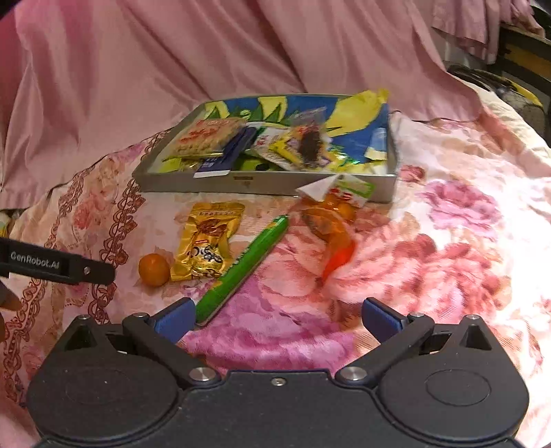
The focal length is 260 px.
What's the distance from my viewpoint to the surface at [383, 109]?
34.6 cm.
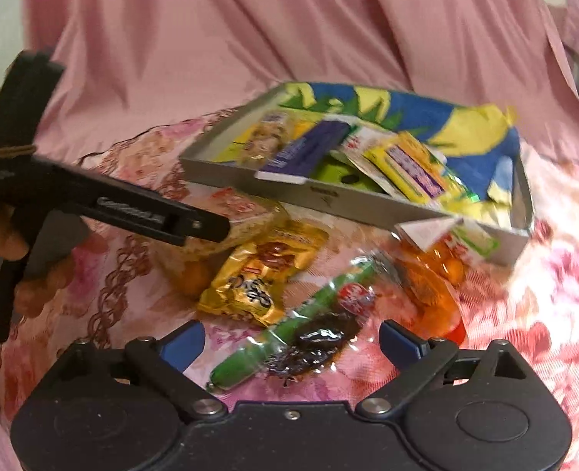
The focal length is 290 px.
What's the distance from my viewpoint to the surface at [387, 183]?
24.1 cm.
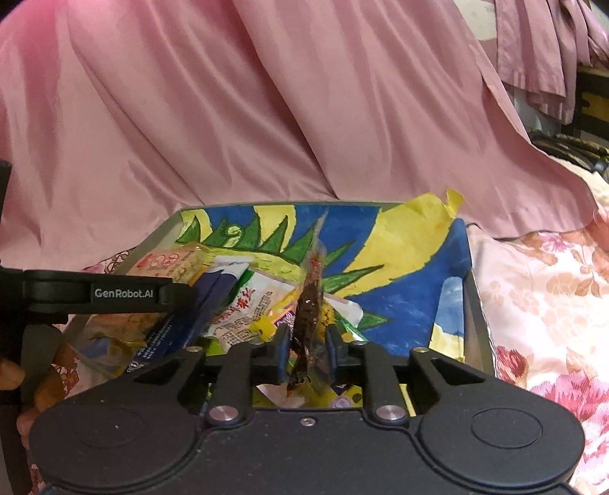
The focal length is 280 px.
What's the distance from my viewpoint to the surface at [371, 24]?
30.3 cm.
